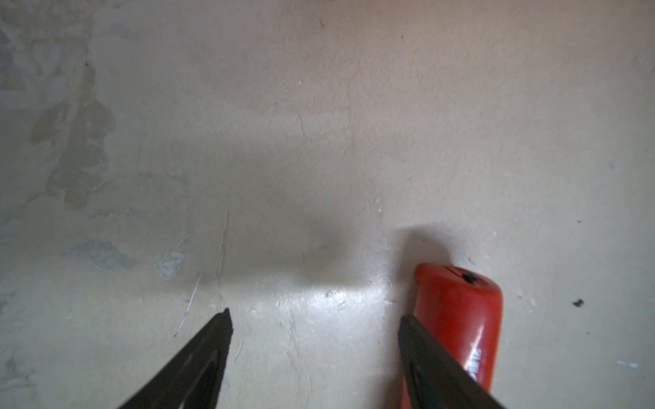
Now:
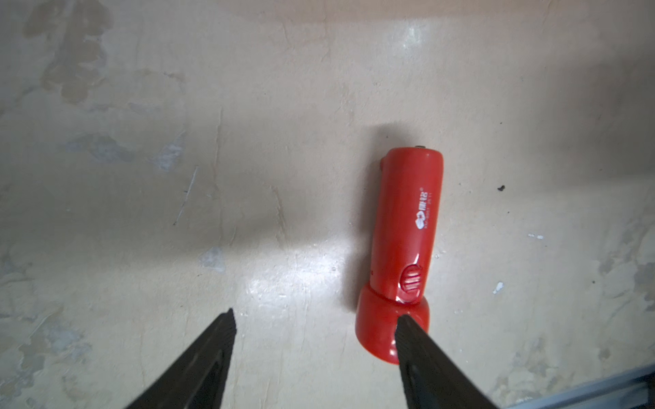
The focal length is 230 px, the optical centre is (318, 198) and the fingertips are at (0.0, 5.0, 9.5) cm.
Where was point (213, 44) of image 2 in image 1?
[219, 141]
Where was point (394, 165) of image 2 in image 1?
[433, 289]
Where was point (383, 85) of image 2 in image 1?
[420, 179]
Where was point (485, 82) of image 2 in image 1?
[559, 170]
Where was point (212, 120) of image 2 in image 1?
[217, 224]
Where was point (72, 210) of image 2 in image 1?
[72, 318]
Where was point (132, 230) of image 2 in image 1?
[132, 340]
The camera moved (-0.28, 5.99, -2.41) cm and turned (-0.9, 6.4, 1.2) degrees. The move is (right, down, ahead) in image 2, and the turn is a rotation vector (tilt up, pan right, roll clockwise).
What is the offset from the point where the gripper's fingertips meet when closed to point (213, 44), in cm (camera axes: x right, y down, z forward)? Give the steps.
Match in image 1: (219, 141)
Lens distortion: small
Corrected for the turn = (219, 141) rotated by (0.9, -6.4, -1.2) degrees = (185, 136)
Shift in y = 136 - 44 = 92 px
Pixels from centre = 136 - 198 = -62 px
Depth = (focal length · move down - pixels from centre · move ahead) / shift = (230 · 5.99 - (-62) · (-2.41)) / 92 = (1377.7 - 149.42) / 92 = 1228.28 / 92 = 13.4 cm
Right of the camera ≈ -6.1 cm
Down from the camera ≈ -8.5 cm
From the fingertips = (right, down, depth) - fingertips = (-6.1, -8.5, 13.4) - (0.0, 5.0, 9.5) = (-6.1, -13.5, 3.9) cm
If I closed now, would that point be between the fingertips? no
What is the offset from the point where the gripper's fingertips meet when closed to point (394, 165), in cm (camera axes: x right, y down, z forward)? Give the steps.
Match in image 1: (433, 289)
Lens distortion: small
Corrected for the turn = (433, 289) rotated by (0.9, -6.4, -1.2) degrees = (404, 279)
Shift in y = 279 - 165 = 114 px
Pixels from centre = 279 - 198 = 81 px
Depth = (focal length · move down - pixels from centre · move ahead) / shift = (230 · 5.99 - 81 · (-2.41)) / 114 = (1377.7 - (-195.21)) / 114 = 1572.91 / 114 = 13.8 cm
Right of the camera = (x - centre x) · depth / focal length = (394 - 318) · 13.8 / 230 = 4.6 cm
Down from the camera = (y - centre y) · depth / focal length = (165 - 198) · 13.8 / 230 = -2.0 cm
From the fingertips = (right, down, depth) - fingertips = (4.6, -2.0, 13.8) - (0.0, 5.0, 9.5) = (4.6, -7.0, 4.3) cm
If I closed now, would that point be between the fingertips? no
